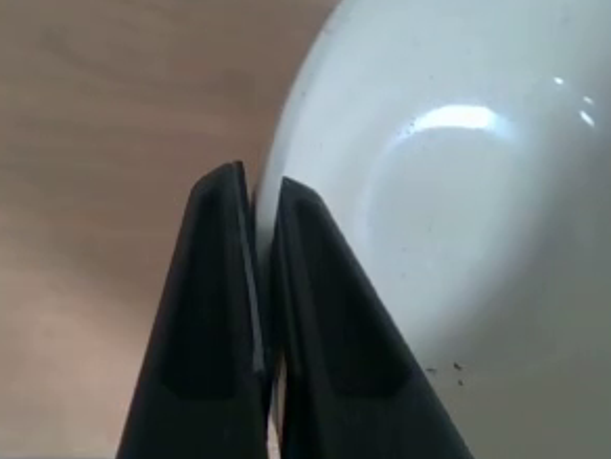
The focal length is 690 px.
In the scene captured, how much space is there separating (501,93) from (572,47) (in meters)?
0.02

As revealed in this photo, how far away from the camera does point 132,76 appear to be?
166mm

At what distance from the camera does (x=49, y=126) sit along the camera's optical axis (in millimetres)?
152

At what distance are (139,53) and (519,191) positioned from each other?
4.76 inches

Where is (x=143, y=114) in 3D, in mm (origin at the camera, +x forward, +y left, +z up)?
(166, 41, 29)

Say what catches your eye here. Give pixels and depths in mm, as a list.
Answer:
- bowl [584, 219]: 219 mm

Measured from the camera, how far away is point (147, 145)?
6.46 inches

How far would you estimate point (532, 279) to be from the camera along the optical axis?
0.22m

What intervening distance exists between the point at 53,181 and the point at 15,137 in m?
0.01

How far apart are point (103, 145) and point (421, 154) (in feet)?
0.30

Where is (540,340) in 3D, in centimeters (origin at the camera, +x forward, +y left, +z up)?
(21.6, -7.0, -3.3)

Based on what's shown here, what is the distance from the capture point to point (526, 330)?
21.7 cm

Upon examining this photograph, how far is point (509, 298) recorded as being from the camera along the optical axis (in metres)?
0.22

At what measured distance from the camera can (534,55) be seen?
7.72 inches

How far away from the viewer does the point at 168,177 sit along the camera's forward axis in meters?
0.17

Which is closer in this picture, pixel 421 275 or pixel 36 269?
pixel 36 269
